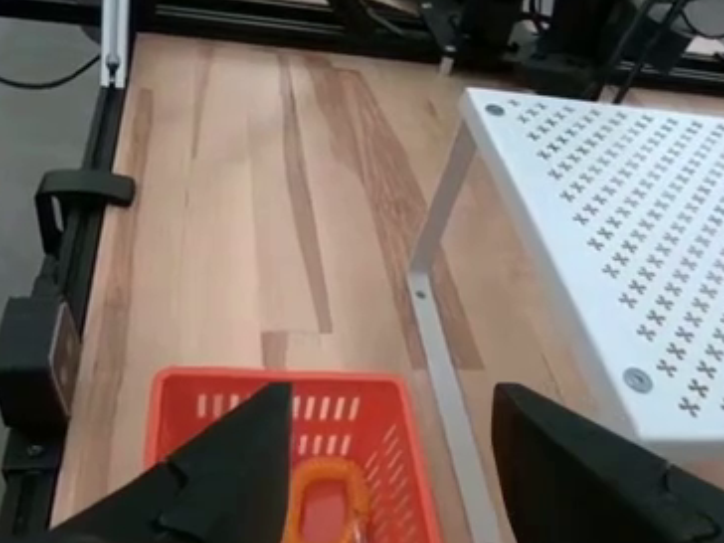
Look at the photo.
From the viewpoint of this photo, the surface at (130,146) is 19.0 inches away.
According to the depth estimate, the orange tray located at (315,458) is 11.8 inches from the camera.
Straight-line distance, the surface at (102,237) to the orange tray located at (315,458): 8.2 inches.
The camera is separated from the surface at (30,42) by 88.6 inches.
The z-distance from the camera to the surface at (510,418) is 3.8 inches.
